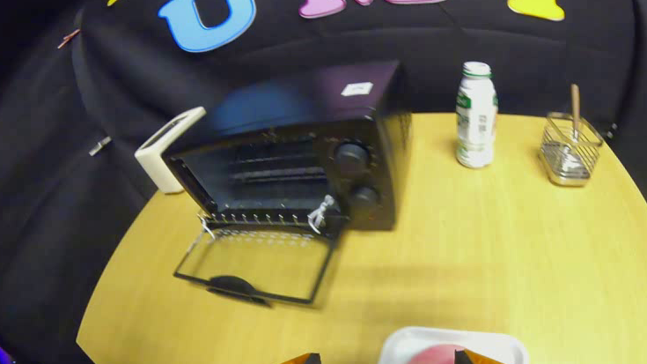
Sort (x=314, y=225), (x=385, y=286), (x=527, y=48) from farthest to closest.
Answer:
(x=527, y=48) → (x=314, y=225) → (x=385, y=286)

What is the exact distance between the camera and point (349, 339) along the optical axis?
273mm

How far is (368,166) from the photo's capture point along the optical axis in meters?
0.299

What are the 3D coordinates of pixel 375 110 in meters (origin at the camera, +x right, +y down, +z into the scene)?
(0.047, -0.082, 0.277)

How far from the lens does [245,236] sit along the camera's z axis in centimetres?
47.5

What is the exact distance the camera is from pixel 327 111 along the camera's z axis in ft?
0.985

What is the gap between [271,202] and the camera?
468 mm

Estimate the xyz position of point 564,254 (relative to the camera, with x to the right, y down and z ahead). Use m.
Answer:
(0.287, 0.088, 0.247)

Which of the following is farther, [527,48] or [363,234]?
[527,48]

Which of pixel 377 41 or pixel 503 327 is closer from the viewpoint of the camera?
pixel 503 327

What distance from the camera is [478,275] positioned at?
10.91 inches

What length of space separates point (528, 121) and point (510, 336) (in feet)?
1.716

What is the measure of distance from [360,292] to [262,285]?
145 millimetres

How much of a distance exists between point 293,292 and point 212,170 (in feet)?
0.882

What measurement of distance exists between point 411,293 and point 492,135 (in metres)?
0.301

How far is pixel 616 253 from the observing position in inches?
8.25

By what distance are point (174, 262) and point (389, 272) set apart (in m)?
0.416

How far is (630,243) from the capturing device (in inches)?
8.22

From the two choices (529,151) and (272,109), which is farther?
(529,151)

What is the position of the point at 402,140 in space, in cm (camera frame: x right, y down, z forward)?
(11.4, -7.5, 41.8)

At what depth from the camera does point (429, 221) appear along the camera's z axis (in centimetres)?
37.5

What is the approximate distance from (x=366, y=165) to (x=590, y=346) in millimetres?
331

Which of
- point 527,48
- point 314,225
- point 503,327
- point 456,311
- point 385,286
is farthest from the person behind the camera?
point 527,48
